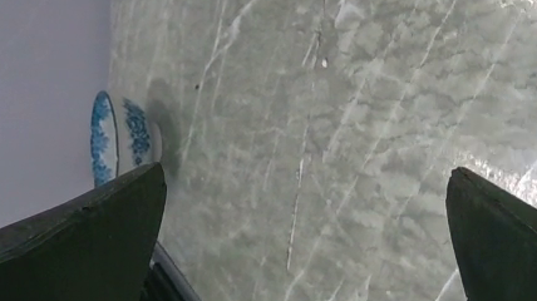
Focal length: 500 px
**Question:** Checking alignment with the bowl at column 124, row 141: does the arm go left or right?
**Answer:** left

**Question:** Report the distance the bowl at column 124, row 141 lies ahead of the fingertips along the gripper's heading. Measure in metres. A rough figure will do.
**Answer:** 0.21

